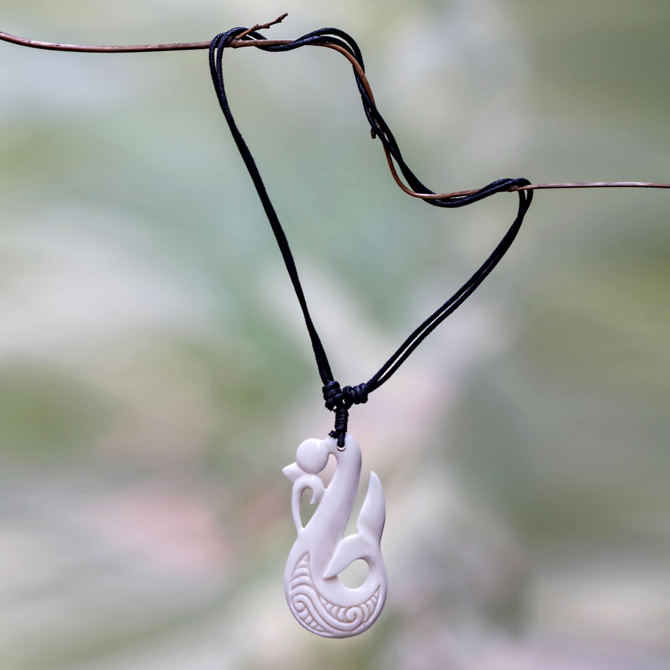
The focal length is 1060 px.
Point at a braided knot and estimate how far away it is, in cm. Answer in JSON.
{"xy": [343, 405], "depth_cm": 27.7}
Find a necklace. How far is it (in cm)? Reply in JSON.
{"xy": [313, 454], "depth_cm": 27.6}
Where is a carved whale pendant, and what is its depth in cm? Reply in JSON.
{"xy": [329, 543], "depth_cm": 27.7}
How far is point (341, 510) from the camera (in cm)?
27.7
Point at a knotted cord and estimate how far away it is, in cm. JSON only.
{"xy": [390, 144], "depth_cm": 27.2}
